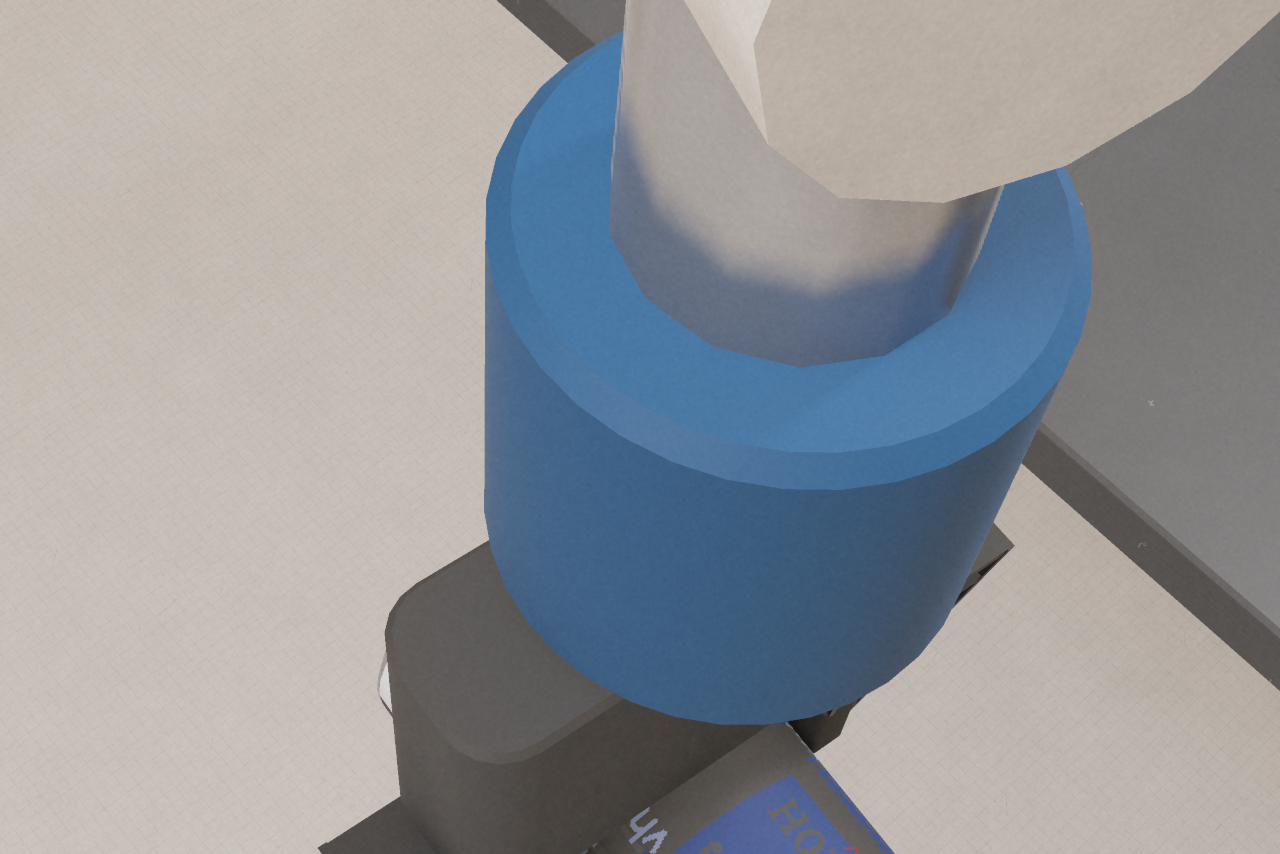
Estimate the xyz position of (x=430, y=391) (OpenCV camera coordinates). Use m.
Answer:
(-0.191, -0.032, 1.734)

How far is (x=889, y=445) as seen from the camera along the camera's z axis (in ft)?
0.69

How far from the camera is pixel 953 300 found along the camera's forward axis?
21.7 centimetres

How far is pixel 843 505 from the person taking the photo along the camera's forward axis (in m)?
0.21

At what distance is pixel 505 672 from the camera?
270 mm

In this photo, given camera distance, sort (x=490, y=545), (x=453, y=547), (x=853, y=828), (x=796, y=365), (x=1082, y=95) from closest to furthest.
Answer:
1. (x=1082, y=95)
2. (x=796, y=365)
3. (x=490, y=545)
4. (x=853, y=828)
5. (x=453, y=547)

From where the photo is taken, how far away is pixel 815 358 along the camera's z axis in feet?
0.70

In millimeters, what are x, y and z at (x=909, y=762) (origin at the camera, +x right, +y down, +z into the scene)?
(221, 276, 1563)

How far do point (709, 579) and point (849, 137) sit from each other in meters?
0.08

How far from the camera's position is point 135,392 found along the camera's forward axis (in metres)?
1.72

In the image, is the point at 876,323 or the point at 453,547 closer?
the point at 876,323

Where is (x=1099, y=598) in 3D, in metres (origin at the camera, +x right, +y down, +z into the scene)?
(0.399, 0.149, 1.653)

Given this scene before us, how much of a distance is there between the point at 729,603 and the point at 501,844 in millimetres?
78

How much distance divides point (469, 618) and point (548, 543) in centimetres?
3.3

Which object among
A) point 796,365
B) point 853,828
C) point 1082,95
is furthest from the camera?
point 853,828

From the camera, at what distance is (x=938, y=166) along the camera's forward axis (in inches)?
6.66

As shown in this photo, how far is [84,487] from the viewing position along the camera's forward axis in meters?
1.66

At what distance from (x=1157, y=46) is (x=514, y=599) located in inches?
5.34

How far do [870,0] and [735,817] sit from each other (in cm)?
24.3

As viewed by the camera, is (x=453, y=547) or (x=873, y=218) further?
(x=453, y=547)

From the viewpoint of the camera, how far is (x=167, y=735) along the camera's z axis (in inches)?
60.78

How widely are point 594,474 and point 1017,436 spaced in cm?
4.9

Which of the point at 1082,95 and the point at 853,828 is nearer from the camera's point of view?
the point at 1082,95
